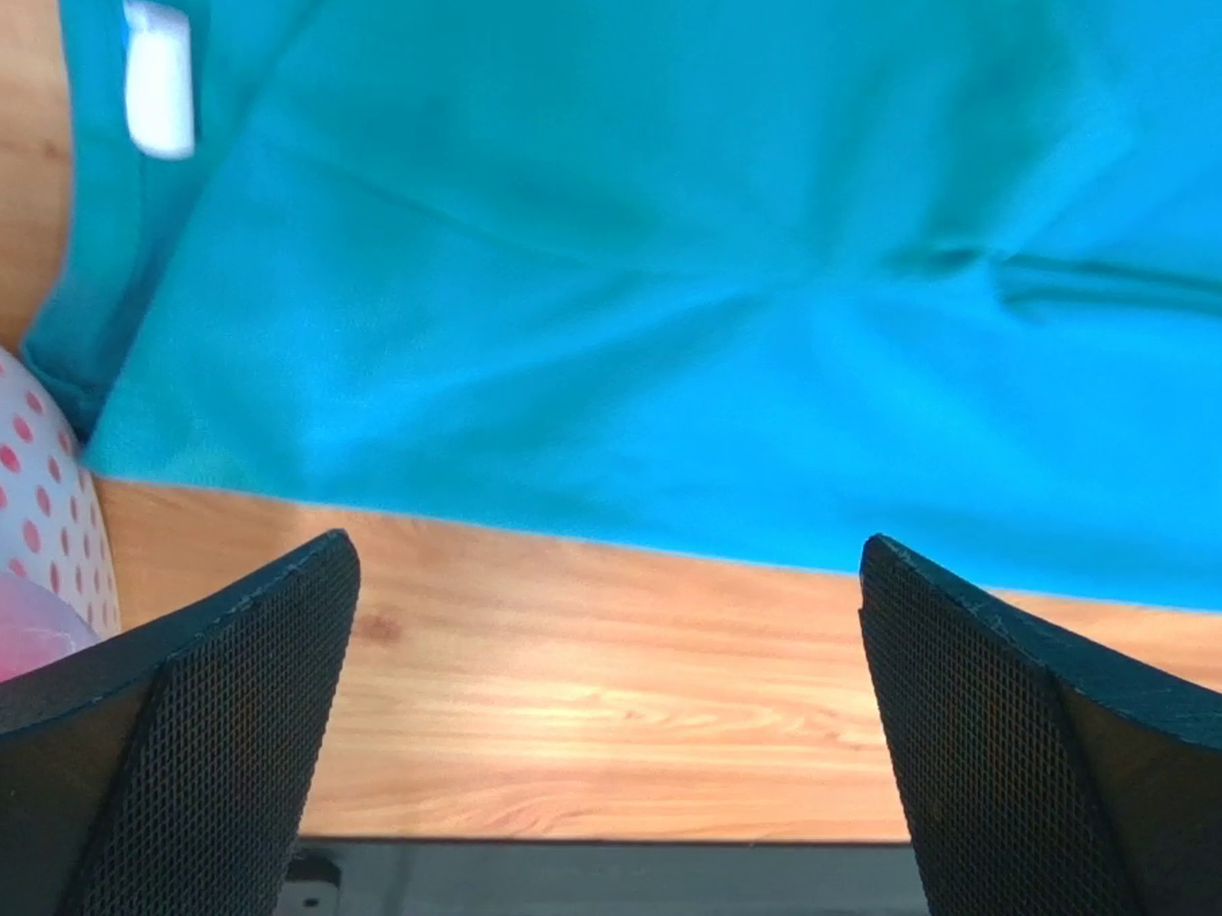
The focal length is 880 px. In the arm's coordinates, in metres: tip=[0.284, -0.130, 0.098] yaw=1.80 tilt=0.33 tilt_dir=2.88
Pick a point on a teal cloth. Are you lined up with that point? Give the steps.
Teal cloth: pixel (769, 252)
Spot straight below the gripper: (553, 321)
Offset right in the picture ≈ 0.055 m
Offset up in the picture ≈ 0.016 m
Picture right, in the arm's axes = (cos(yaw), sin(yaw)) = (cos(1.80), sin(1.80)) = (-0.227, 0.974)
Picture up, in the arm's axes = (-sin(yaw), cos(yaw)) = (-0.974, -0.227)
Move = offset right * picture right + offset up * picture up = 0.055 * (-0.227, 0.974) + 0.016 * (-0.974, -0.227) = (-0.028, 0.050) m
Target = tip + move = (0.284, -0.130) + (-0.028, 0.050) = (0.256, -0.080) m
Length of the move = sqrt((-0.028)^2 + 0.050^2) = 0.057 m
Lined up (within 0.02 m)? 0.057 >= 0.02, so no
